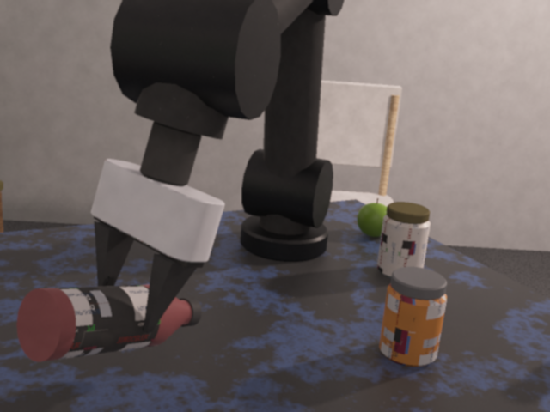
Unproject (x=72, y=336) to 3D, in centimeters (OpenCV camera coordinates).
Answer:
(-16.8, 10.8, 55.3)

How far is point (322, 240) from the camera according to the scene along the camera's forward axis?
1.048 meters

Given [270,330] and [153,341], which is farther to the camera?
[270,330]

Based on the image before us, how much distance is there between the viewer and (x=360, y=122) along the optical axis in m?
2.315

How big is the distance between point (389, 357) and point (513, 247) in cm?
275.7

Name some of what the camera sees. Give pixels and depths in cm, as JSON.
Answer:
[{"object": "jar", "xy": [403, 237], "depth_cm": 96.7}]

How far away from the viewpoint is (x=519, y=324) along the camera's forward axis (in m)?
0.884

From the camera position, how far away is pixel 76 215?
10.361ft

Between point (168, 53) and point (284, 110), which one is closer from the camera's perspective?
point (168, 53)

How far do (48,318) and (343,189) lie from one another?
8.790 feet

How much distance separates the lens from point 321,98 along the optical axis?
2.283 meters

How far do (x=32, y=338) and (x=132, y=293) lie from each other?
98 mm

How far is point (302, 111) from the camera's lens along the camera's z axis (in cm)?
96.9

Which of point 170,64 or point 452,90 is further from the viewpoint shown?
point 452,90

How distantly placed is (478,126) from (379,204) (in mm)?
2134

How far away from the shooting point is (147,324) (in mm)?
610

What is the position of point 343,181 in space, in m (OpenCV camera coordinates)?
(0.325, -0.116, 3.165)

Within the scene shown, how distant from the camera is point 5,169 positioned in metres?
3.073
